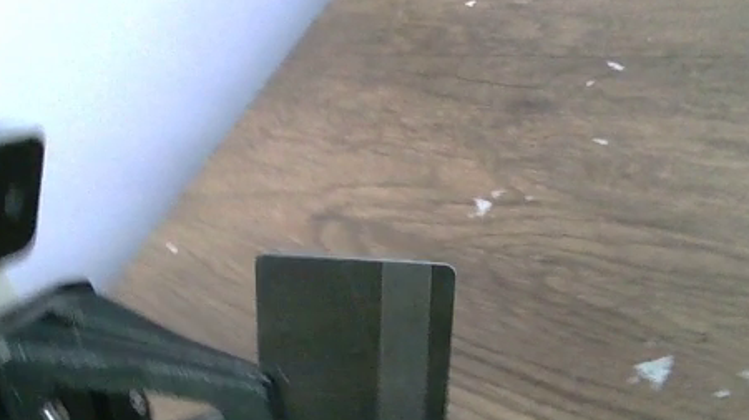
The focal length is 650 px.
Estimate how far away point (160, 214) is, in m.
0.769
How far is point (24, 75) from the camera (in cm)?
64.2
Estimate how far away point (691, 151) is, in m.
0.387
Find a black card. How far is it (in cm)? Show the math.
Pixel: (354, 332)
Opposite edges: (281, 391), (443, 402)
Span in pixels = sqrt((443 - 281)^2 + (402 - 391)^2) = 162 px
Physical span: about 4.5 cm
Distance from the camera = focal length * physical span / span in pixels = 650 * 4.5 / 162 = 18.1 cm
